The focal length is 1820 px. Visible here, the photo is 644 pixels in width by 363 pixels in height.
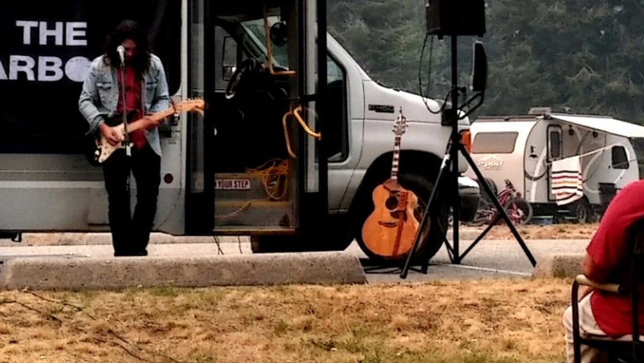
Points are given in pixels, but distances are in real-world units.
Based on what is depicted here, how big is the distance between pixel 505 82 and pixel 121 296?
43.2 meters

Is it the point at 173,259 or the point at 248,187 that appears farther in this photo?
the point at 248,187

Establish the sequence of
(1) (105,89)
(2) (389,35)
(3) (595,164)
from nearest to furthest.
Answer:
1. (1) (105,89)
2. (3) (595,164)
3. (2) (389,35)

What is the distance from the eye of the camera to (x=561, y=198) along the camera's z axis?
35763mm

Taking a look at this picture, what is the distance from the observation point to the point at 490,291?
1053cm

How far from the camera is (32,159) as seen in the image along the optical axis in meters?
12.6

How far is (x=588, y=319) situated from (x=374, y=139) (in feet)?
25.3

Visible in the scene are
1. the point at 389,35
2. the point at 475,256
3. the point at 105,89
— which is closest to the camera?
the point at 105,89

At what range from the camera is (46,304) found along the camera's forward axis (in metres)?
9.50

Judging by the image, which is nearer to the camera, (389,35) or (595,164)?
(595,164)

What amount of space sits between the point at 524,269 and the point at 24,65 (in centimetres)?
410

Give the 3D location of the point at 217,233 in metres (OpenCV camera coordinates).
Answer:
(-0.75, 0.38, 13.09)

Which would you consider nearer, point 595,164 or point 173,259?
point 173,259

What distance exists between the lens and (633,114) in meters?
50.7

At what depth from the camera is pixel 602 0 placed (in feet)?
168

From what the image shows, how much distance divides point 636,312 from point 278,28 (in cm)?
784

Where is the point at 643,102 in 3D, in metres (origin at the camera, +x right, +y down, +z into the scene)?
(8.95, -2.20, 50.60)

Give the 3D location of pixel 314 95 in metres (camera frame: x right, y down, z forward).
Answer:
(-0.06, -0.62, 13.22)

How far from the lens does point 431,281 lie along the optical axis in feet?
37.9

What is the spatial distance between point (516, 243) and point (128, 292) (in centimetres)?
937

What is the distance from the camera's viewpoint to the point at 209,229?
13005 mm

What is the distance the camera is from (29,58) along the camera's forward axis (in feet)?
41.2

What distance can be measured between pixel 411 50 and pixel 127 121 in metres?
42.4
